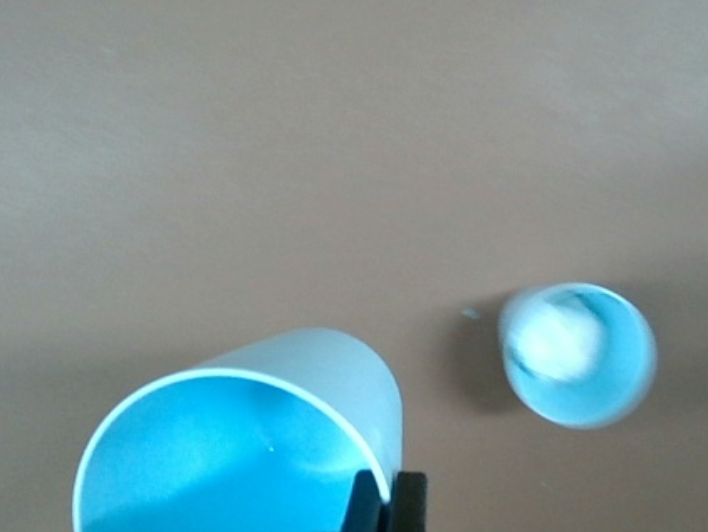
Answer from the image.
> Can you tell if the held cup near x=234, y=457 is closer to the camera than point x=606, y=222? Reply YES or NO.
YES
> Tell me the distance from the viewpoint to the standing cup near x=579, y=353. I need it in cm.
~38.5 cm
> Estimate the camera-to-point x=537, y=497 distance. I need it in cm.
~42.7 cm
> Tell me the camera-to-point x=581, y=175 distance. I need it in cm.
~40.4 cm
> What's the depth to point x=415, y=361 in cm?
~42.3 cm
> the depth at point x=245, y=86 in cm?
~41.2 cm
